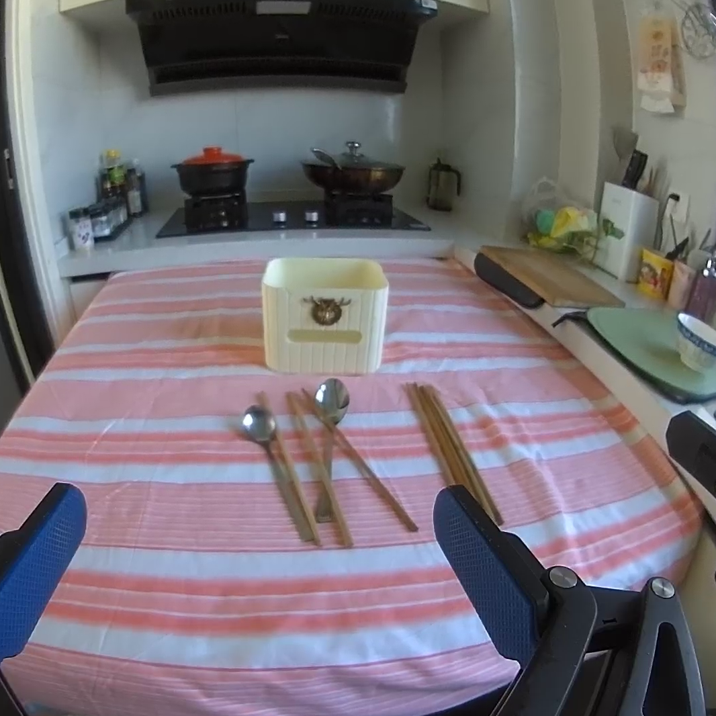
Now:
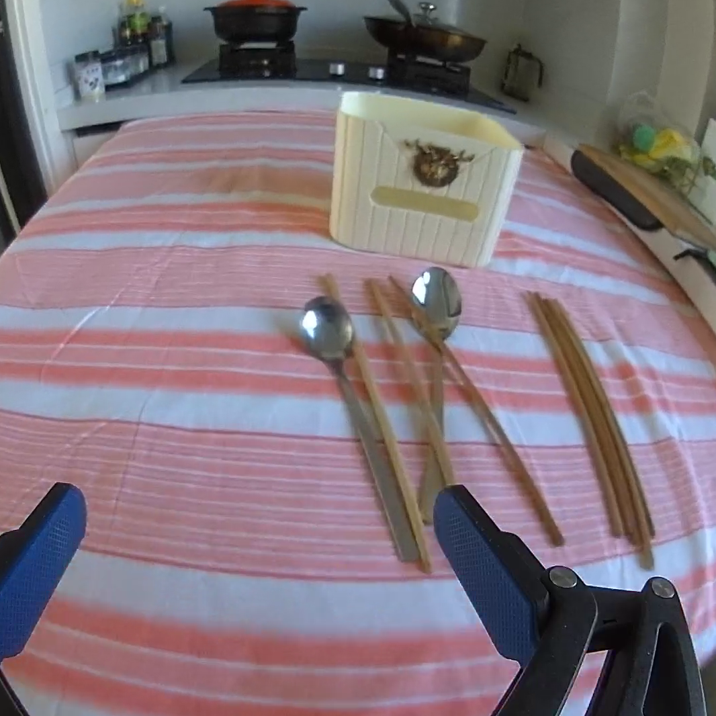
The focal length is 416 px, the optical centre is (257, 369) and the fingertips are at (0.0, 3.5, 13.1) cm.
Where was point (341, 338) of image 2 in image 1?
[267, 428]
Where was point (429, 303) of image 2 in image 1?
[325, 402]
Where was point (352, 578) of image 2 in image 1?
[274, 550]
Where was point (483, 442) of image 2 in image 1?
[358, 478]
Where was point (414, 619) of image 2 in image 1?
[311, 570]
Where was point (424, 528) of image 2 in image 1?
[318, 524]
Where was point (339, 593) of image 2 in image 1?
[267, 558]
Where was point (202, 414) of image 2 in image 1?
[188, 476]
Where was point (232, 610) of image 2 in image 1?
[207, 570]
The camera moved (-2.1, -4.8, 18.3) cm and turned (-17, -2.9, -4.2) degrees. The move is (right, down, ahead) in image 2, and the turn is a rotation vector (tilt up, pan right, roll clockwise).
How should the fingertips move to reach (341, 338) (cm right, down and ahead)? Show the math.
In image 1: (267, 428)
Lens distortion: small
With the camera's turn undone = (267, 428) rotated by (17, 2.9, 4.2) degrees = (288, 305)
Disparity in x = 288 − 341 = -53 px
Pixels from centre = 288 − 257 = 31 px
Depth = (focal length × move right − pixels from centre × move ahead) / disparity = (416 × (-2.1) − 31 × 18.3) / (-53) = (-873.6 − 567.3) / (-53) = -1440.9 / (-53) = 27.2 cm
Right of the camera = (x − centre x) × depth / focal length = (341 − 257) × 27.2 / 416 = 5.5 cm
Down from the camera = (y − centre y) × depth / focal length = (338 − 369) × 27.2 / 416 = -2.0 cm
From the fingertips = (right, down, depth) − fingertips = (5.5, -2.0, 27.2) − (0.0, 3.5, 13.1) = (5.5, -5.5, 14.1) cm
Is that point where the fingertips would close? no
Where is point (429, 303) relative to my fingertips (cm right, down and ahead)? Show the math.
In image 1: (325, 402)
Lens distortion: too large to triangulate
Estimated depth ≈ 28.9 cm
Right of the camera ≈ 12.8 cm
Down from the camera ≈ -4.9 cm
From the fingertips = (right, down, depth) − fingertips = (12.8, -4.9, 28.9) − (0.0, 3.5, 13.1) = (12.8, -8.4, 15.8) cm
Is that point where the fingertips would close? no
